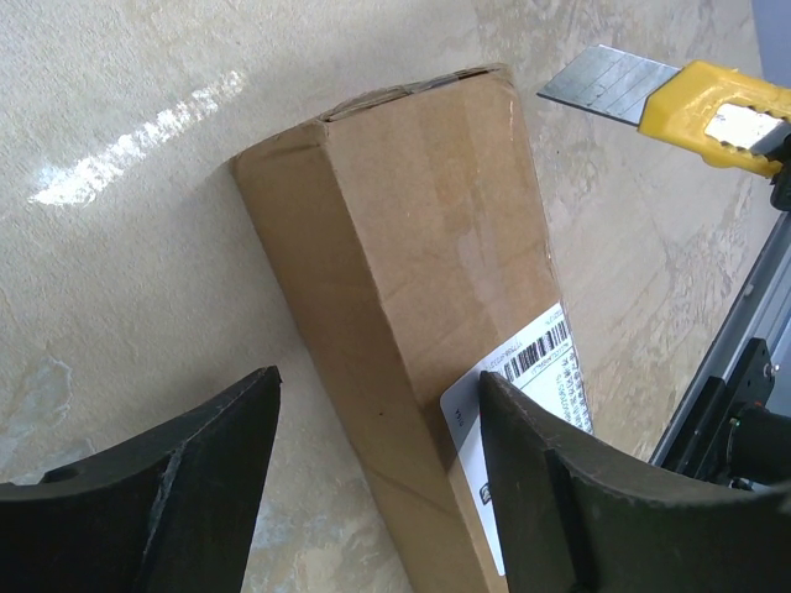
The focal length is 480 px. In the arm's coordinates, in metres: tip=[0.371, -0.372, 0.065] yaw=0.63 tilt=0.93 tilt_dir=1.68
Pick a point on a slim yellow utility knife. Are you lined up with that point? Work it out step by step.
Slim yellow utility knife: at (705, 108)
Going straight down, the gripper lands at: (376, 379)
Offset right in the image: about 0.071 m
Offset up in the image: about 0.079 m
Image right, in the arm's axes = (cos(yaw), sin(yaw)) = (cos(0.63), sin(0.63)) = (0.808, 0.589)
Image up, in the arm's axes = (-sin(yaw), cos(yaw)) = (-0.589, 0.808)
Move = offset right * image right + offset up * image up = 0.071 * (0.808, 0.589) + 0.079 * (-0.589, 0.808) = (0.011, 0.106) m
Target = tip + move = (0.371, -0.372) + (0.011, 0.106) = (0.382, -0.266) m
Distance to move = sqrt(0.011^2 + 0.106^2) = 0.107 m
Lined up (within 0.02 m)? 0.107 >= 0.02, so no
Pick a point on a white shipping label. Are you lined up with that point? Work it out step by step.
White shipping label: at (537, 358)
Going straight down, the gripper lands at: (376, 379)
Offset right in the image: about 0.055 m
Offset up in the image: about 0.003 m
Image right, in the arm's axes = (cos(yaw), sin(yaw)) = (cos(0.63), sin(0.63)) = (0.808, 0.589)
Image up, in the arm's axes = (-sin(yaw), cos(yaw)) = (-0.589, 0.808)
Move = offset right * image right + offset up * image up = 0.055 * (0.808, 0.589) + 0.003 * (-0.589, 0.808) = (0.043, 0.035) m
Target = tip + move = (0.371, -0.372) + (0.043, 0.035) = (0.414, -0.337) m
Distance to move = sqrt(0.043^2 + 0.035^2) = 0.055 m
Lined up (within 0.02 m)? 0.055 >= 0.02, so no
